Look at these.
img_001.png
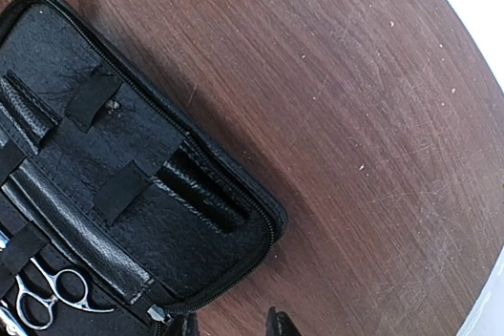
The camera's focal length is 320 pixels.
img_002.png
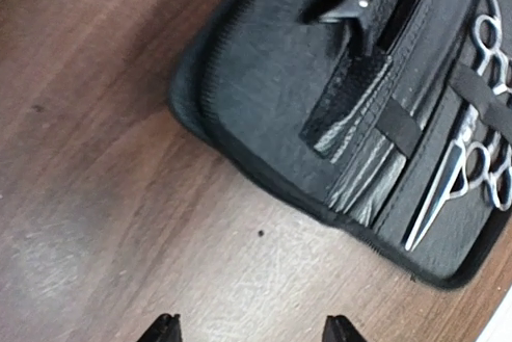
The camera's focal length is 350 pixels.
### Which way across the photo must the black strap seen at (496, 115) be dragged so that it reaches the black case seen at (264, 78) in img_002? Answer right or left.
left

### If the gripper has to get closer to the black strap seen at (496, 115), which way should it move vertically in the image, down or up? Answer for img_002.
up

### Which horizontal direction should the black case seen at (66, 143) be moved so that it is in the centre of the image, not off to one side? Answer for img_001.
right

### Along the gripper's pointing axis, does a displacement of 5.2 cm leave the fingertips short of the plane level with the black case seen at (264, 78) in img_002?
Yep

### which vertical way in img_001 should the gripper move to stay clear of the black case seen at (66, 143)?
down

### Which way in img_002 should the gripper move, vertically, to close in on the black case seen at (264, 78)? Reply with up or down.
up

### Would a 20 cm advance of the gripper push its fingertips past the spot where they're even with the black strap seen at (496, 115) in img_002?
Yep

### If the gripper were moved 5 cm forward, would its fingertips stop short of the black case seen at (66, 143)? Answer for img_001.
Yep

